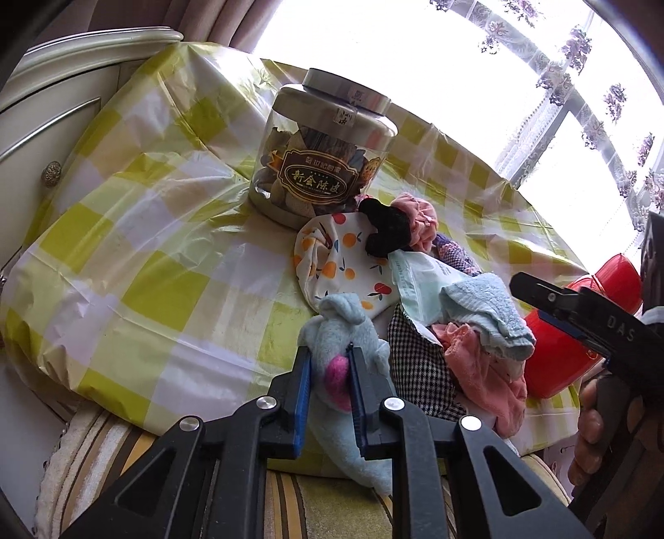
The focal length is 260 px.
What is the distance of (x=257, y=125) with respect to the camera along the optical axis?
12.06 inches

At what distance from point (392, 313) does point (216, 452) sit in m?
0.212

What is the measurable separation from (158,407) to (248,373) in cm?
6.6

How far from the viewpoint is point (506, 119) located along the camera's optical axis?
437 mm

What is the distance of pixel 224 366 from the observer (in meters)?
0.155

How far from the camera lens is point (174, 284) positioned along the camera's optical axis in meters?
0.175

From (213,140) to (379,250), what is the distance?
10.20 inches

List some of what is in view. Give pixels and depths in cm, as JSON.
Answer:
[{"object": "checked tablecloth", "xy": [125, 257], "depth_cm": 16.0}]

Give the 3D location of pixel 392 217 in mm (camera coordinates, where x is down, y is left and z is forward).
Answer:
(-72, -69, 257)

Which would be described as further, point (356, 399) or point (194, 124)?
point (194, 124)

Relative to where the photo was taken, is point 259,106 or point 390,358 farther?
point 259,106

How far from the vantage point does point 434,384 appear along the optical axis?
0.529ft

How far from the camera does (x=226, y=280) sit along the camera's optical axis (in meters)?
0.200

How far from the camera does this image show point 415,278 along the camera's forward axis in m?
0.235

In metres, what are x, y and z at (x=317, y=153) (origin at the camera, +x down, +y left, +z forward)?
(-0.120, 0.009, 0.209)

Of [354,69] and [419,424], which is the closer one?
[419,424]

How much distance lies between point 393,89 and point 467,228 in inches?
14.83

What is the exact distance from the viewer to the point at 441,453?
2.36 inches
